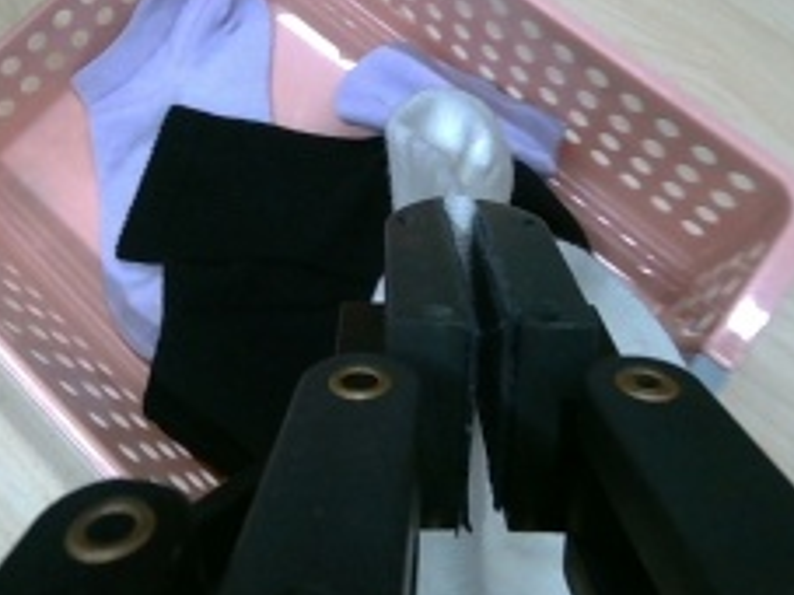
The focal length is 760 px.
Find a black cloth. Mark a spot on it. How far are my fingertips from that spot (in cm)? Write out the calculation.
Where the fingertips would meet: pixel (454, 260), depth ≈ 11.2 cm
Black cloth: pixel (257, 211), depth ≈ 31.3 cm
Forward = object depth − fingertip depth = 31.3 − 11.2 = 20.1 cm
Right of the fingertips ≈ -6.5 cm
Down from the fingertips ≈ -0.8 cm
Straight-line distance = √(forward² + right² + down²) = √(20.1² + (-6.5)² + (-0.8)²) = 21.1 cm
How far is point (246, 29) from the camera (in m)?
0.356
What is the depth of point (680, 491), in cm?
5.7
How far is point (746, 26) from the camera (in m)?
0.349
